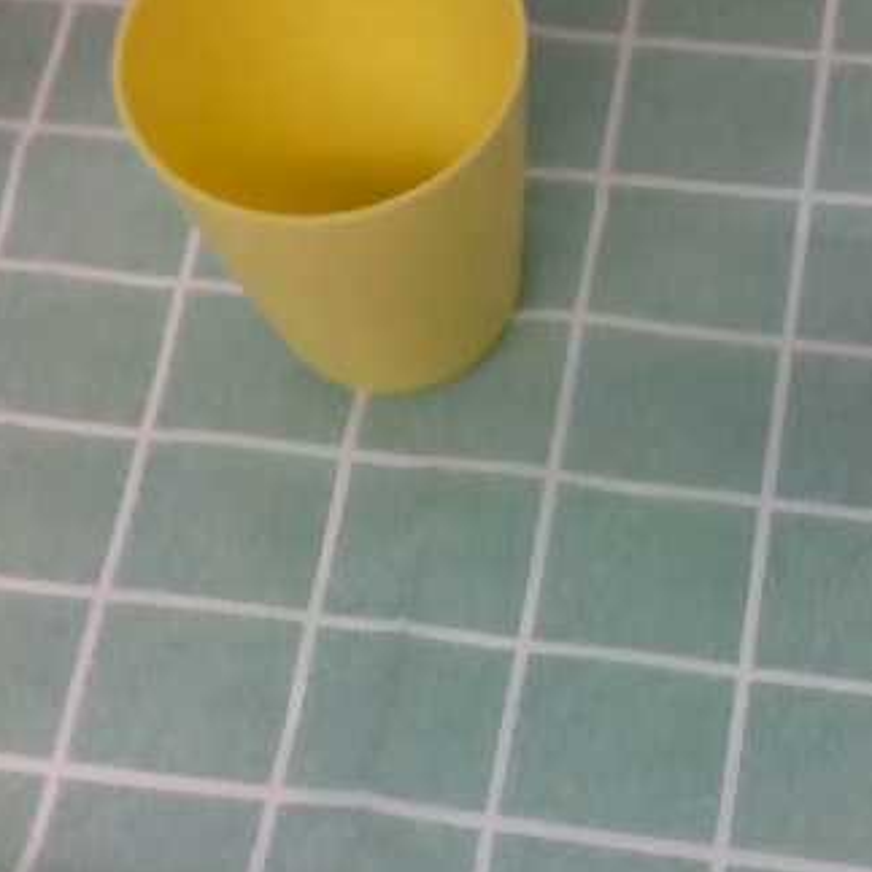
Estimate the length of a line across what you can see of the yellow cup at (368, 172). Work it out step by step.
True span ≈ 7.1 cm
Edges: (160, 172), (525, 172)
Apparent span = 525 - 160 = 365 px
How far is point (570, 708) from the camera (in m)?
0.353
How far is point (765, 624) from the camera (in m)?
0.357
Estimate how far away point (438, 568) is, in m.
0.365
